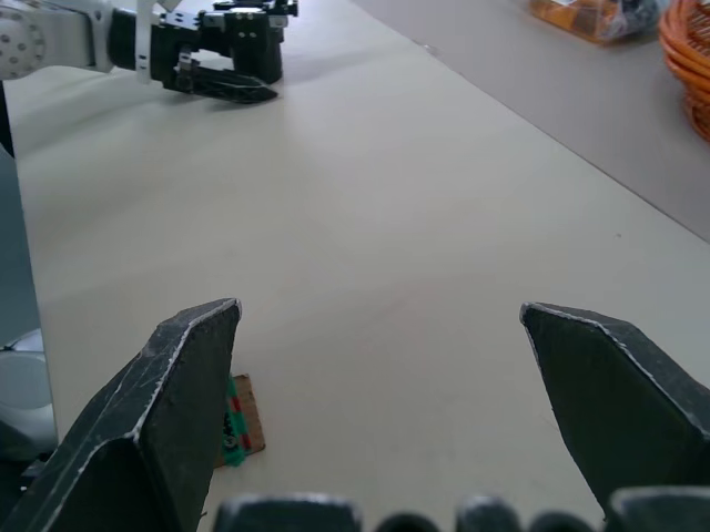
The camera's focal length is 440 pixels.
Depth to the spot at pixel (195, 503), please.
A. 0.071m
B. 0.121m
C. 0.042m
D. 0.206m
A
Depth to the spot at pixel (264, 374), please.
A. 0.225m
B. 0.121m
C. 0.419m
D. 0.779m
A
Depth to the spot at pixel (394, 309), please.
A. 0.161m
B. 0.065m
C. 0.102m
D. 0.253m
D
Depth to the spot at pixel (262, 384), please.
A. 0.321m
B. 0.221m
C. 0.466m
B
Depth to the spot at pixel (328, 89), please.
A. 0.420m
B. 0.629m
A
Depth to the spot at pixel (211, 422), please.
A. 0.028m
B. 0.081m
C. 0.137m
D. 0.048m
B
